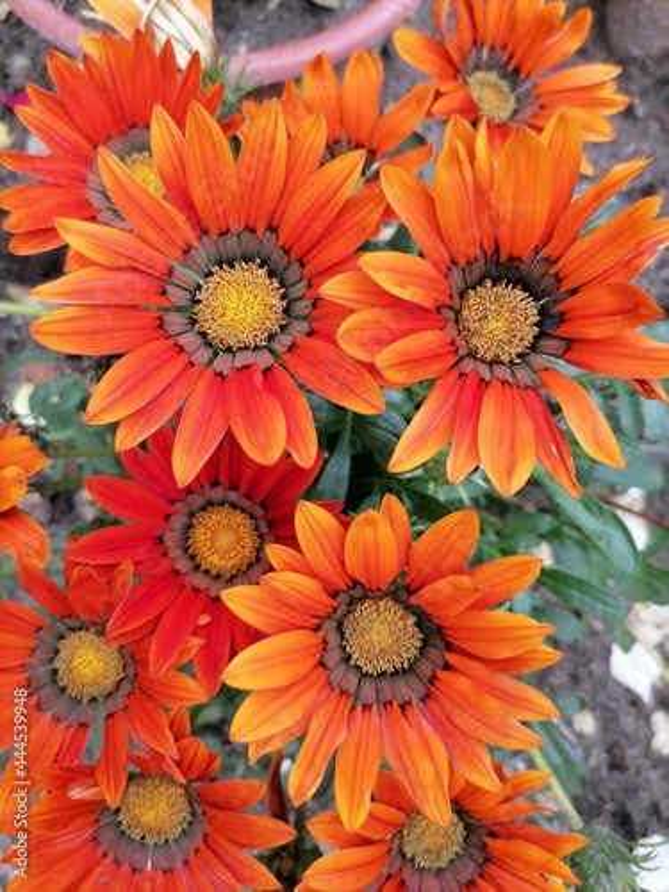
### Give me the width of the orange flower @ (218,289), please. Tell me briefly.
About 8 cm across.

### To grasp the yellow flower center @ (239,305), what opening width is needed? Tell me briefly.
It measures about 2 cm.

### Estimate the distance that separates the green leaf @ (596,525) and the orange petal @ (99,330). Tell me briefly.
roughly 14 cm

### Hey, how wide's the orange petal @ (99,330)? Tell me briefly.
Around 1 cm across.

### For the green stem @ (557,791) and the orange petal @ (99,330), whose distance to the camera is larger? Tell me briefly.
The green stem, by depth.

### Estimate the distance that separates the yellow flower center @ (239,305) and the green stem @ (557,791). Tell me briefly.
I'd say 15 cm.

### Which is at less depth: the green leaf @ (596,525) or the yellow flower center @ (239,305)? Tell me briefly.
The yellow flower center is nearer.

